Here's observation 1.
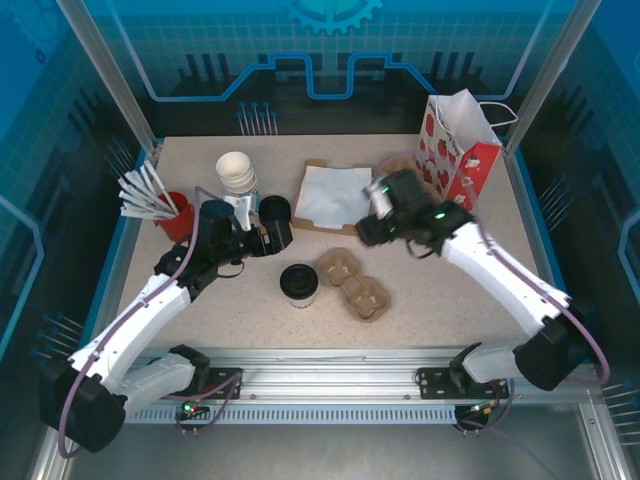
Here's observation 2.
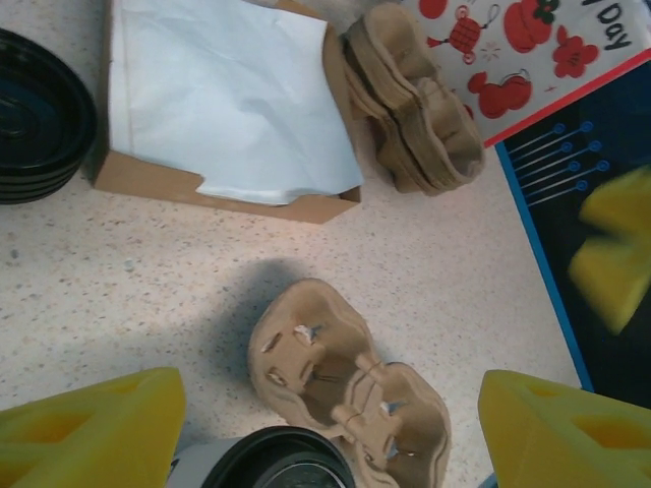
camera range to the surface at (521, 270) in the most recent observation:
635 millimeters
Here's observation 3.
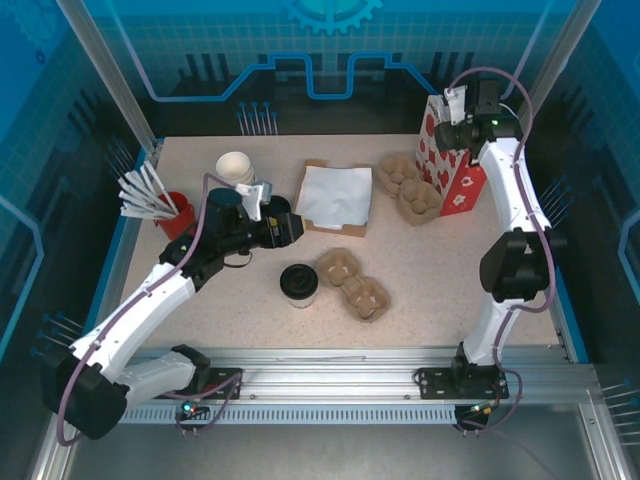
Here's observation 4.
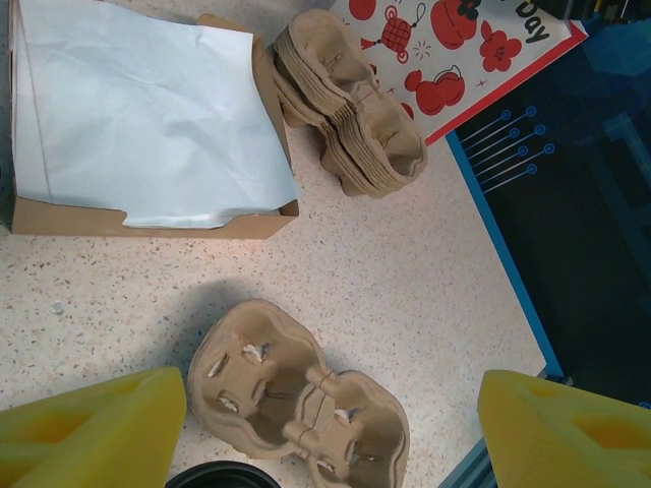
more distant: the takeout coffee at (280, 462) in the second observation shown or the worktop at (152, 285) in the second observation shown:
the worktop
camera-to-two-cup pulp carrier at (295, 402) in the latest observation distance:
310 millimeters
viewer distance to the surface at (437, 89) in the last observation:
463 millimeters
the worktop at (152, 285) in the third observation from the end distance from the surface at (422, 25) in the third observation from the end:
446 millimeters
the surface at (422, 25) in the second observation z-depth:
495 millimeters
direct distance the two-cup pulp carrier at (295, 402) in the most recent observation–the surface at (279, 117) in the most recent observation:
265 millimeters
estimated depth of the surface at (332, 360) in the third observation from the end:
340 millimeters
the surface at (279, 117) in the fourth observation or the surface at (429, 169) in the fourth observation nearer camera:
the surface at (279, 117) in the fourth observation
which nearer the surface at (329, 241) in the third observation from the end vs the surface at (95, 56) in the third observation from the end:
the surface at (95, 56) in the third observation from the end
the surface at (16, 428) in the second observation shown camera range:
64 millimeters
